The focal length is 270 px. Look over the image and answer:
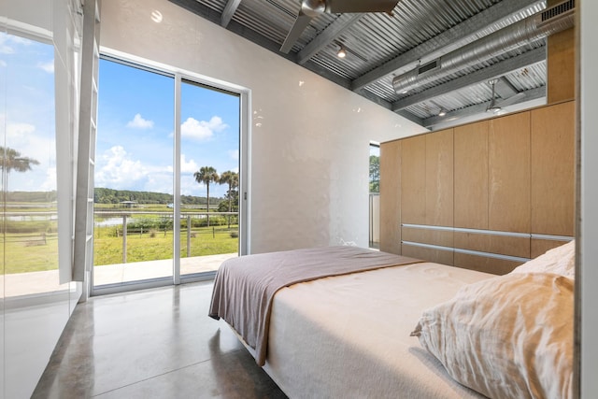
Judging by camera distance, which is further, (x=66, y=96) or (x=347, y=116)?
(x=347, y=116)

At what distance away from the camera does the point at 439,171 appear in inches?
128

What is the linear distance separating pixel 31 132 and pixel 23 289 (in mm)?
808

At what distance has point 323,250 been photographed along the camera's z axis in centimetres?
266

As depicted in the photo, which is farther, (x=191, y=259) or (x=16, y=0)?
(x=191, y=259)

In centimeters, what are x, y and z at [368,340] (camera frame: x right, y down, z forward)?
(26, 53, 104)

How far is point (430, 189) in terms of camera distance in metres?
3.34

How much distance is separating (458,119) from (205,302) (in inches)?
246

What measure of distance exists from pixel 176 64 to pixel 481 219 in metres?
4.01

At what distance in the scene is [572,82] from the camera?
2.49 m

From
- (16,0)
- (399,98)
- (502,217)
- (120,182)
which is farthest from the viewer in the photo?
(399,98)

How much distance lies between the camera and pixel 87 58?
2.50m

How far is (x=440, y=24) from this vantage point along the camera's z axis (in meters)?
3.49

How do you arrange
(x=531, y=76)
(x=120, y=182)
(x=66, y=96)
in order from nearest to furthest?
(x=66, y=96) → (x=120, y=182) → (x=531, y=76)

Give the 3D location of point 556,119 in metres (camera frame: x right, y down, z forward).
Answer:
(2.22, -0.69, 2.38)

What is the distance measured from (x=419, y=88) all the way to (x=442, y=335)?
5.46 metres

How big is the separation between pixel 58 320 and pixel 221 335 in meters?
1.13

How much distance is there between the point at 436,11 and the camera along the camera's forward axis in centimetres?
329

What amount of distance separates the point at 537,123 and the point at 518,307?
253 centimetres

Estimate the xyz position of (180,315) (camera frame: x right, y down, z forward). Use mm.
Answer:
(-1147, 1124, 2666)

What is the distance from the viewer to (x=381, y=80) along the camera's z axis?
512 centimetres

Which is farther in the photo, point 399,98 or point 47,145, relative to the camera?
point 399,98

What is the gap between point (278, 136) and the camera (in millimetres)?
4309
